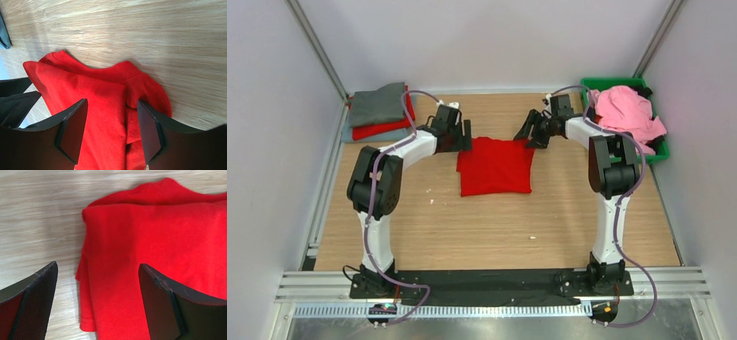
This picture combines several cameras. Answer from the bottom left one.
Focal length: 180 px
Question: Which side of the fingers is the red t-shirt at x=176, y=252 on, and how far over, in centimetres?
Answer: 7.3 centimetres right

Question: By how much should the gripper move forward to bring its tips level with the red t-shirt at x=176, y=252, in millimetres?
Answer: 21 millimetres

